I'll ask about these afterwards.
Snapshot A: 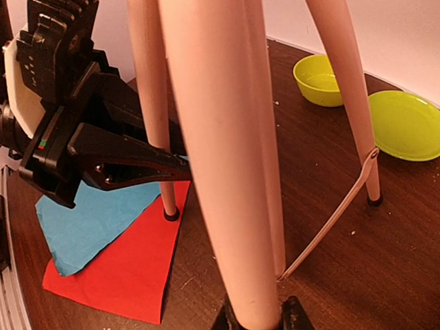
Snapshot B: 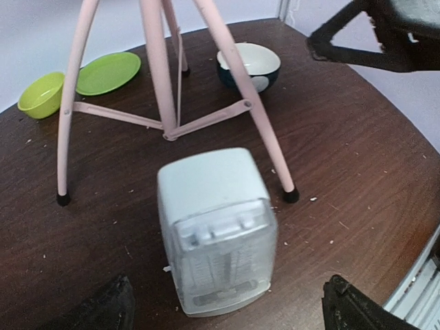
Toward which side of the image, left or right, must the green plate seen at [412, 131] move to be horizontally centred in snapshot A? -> left
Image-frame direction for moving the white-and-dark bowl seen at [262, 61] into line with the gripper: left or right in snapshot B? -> left
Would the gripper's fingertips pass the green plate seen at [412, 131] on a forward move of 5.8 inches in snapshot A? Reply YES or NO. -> NO
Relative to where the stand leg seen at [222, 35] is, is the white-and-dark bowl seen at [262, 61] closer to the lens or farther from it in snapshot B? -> farther
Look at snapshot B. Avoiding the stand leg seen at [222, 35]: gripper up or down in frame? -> down
